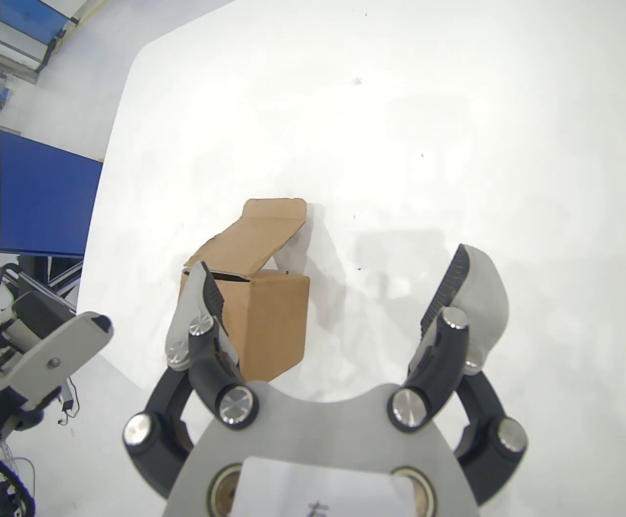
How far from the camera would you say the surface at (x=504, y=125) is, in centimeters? Approximately 17.5 centimeters.
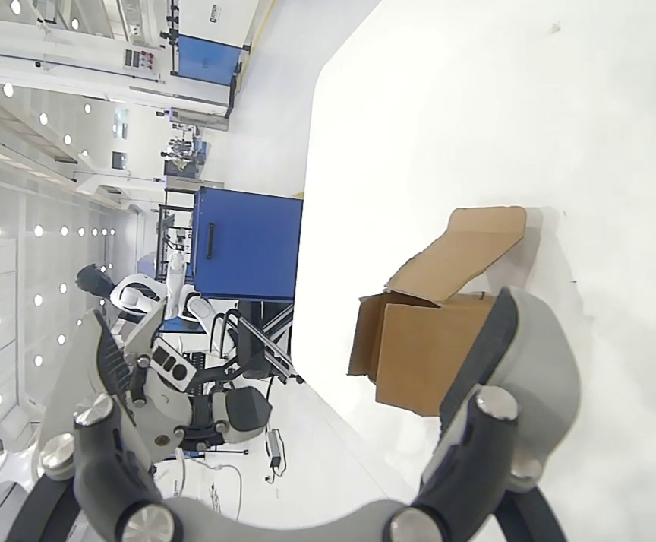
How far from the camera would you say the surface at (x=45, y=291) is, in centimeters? Approximately 564.4 centimeters.
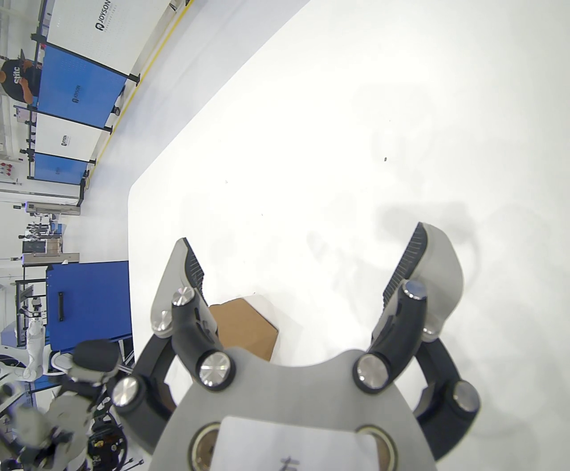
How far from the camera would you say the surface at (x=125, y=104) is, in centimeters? Approximately 332.3 centimeters.
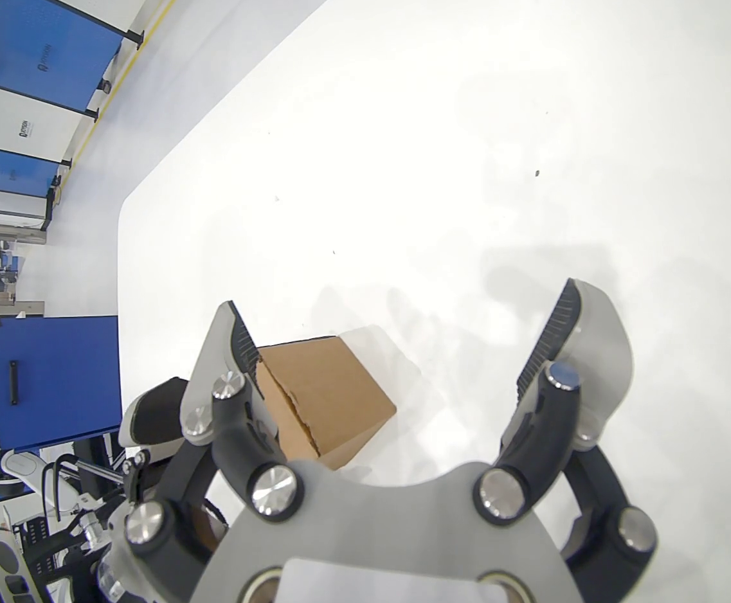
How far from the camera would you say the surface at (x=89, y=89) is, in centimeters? Approximately 333.9 centimeters.
